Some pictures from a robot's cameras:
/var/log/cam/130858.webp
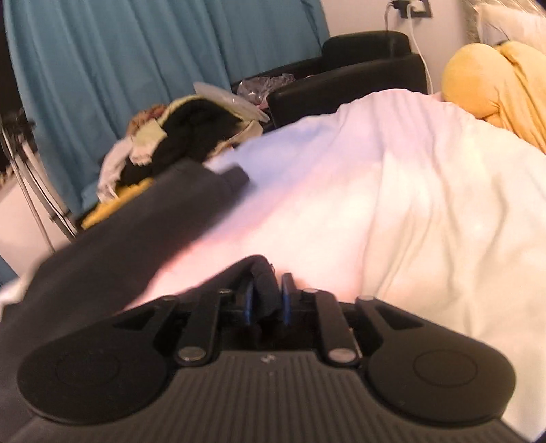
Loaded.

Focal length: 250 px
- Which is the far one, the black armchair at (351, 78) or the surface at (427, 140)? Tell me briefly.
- Farther: the black armchair at (351, 78)
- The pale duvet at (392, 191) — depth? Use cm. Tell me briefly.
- Estimated at 20.2 cm.
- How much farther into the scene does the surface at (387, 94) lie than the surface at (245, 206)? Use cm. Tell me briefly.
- Just about 12.9 cm.
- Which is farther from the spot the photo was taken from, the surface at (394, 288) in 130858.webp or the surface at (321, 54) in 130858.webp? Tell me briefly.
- The surface at (321, 54) in 130858.webp, I'd say.
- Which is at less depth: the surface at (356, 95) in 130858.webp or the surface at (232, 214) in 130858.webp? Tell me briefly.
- That's the surface at (232, 214) in 130858.webp.
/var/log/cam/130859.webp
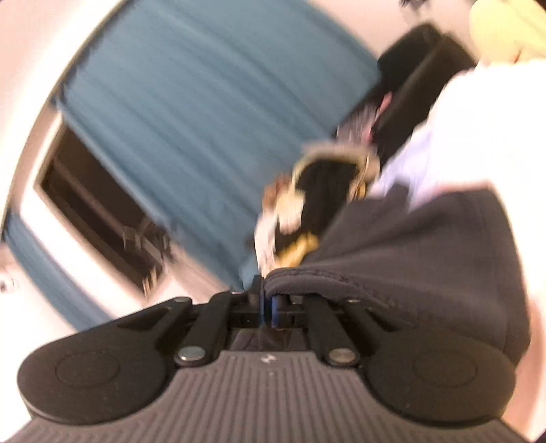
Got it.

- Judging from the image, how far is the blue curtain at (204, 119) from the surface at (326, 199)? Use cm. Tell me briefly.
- I'd say 88.6 cm.
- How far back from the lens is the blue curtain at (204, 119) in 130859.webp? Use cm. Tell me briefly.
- The camera is 136.5 cm from the blue curtain at (204, 119) in 130859.webp.
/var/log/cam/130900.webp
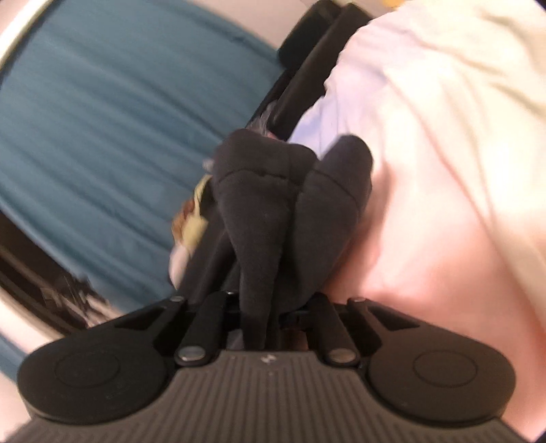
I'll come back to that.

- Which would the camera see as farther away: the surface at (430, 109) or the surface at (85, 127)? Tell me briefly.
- The surface at (85, 127) lies farther out.
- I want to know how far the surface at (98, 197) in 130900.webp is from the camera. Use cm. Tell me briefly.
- It's about 112.6 cm away.
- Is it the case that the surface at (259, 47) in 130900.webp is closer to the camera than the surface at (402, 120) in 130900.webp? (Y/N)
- N.
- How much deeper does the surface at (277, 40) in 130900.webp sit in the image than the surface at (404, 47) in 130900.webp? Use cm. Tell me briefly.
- Just about 101.5 cm.
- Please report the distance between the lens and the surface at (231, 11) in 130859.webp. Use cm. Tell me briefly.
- Approximately 119.7 cm.
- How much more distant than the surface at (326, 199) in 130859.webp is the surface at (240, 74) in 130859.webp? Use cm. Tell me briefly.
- About 36.3 cm.
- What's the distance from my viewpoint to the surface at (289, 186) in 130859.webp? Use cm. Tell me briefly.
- I'd say 116.1 cm.
